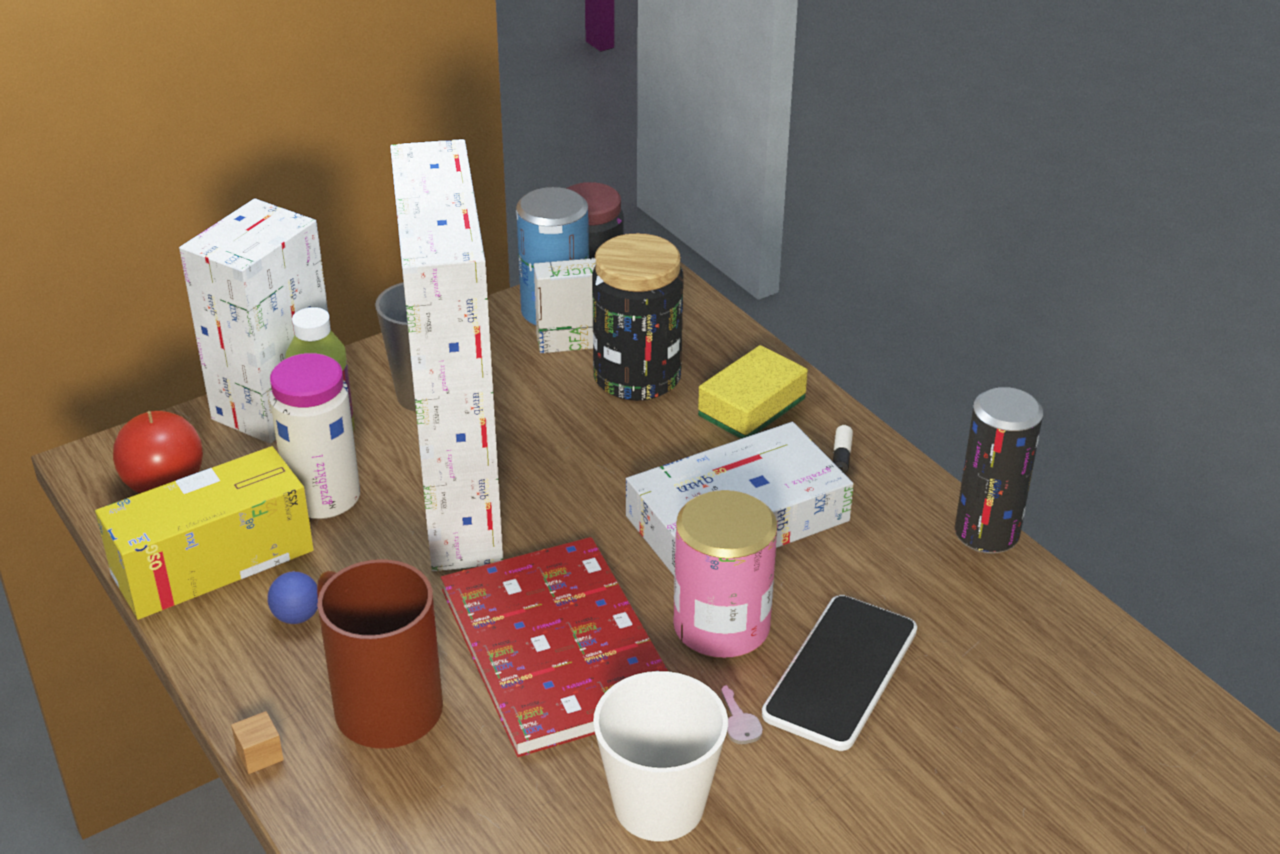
depth difference (pixel (263,388) farther than pixel (678,544)) - 0.21 m.
3D distance between the box @ (250,305) and the jar @ (316,431) - 0.13 m.
distance between the sponge @ (752,392) and the cup @ (660,738) - 0.41 m.
distance camera to the box @ (250,305) - 1.40 m.
3D dist pixel (719,795) to pixel (70,682) - 1.15 m.
depth at the cup @ (660,738) - 1.19 m.
viewer distance to the jar @ (316,431) - 1.35 m.
Distance (pixel (406,660), pixel (1033,518)) - 1.73 m.
